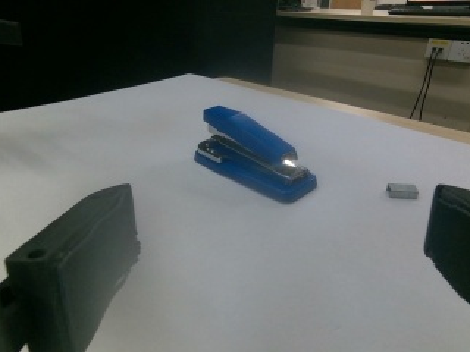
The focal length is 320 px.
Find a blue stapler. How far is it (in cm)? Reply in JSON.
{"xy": [246, 153], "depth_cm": 30.8}
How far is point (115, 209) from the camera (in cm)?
7.5
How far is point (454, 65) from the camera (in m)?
1.27
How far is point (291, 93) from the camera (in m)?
0.65
